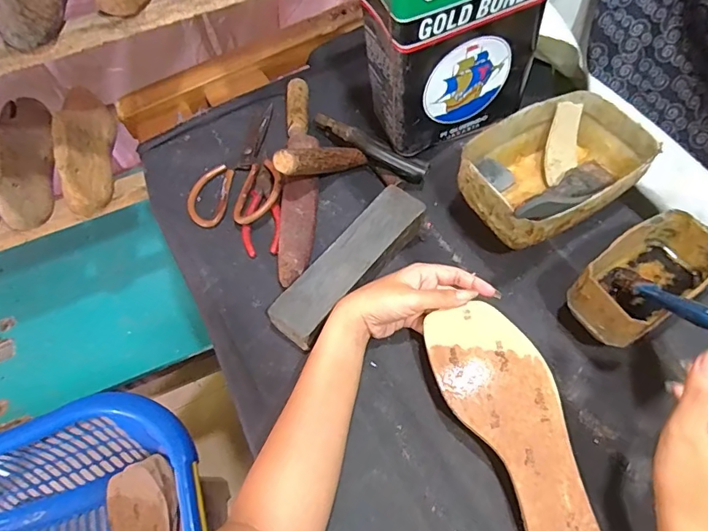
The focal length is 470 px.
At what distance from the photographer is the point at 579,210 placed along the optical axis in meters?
0.452

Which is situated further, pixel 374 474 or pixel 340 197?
pixel 340 197

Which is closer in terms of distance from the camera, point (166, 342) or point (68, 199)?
point (68, 199)

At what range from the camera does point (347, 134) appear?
0.597 metres

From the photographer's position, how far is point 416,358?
17.92 inches

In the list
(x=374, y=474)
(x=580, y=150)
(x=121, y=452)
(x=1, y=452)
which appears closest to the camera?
(x=374, y=474)

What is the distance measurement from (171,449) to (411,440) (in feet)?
1.402

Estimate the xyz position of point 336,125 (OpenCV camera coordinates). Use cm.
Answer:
(-2.2, -18.2, 61.6)

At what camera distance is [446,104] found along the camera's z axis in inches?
20.65

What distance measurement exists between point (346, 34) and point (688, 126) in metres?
0.477

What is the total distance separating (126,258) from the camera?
0.859 meters

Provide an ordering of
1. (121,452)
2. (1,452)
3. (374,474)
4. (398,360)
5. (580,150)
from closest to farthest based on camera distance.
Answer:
(374,474), (398,360), (580,150), (1,452), (121,452)

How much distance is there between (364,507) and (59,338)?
64.3cm

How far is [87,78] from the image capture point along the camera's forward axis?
30.49 inches

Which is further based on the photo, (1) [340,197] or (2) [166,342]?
(2) [166,342]

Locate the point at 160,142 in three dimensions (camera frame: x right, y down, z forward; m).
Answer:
(-0.256, -0.163, 0.624)

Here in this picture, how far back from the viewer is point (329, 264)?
1.557 feet

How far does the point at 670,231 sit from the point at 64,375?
837 millimetres

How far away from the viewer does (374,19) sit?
483 mm

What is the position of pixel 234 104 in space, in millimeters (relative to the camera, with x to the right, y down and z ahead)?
(-162, -219, 643)

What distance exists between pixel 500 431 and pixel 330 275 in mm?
206

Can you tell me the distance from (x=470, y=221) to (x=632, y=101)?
301 mm

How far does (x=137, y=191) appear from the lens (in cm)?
61.7
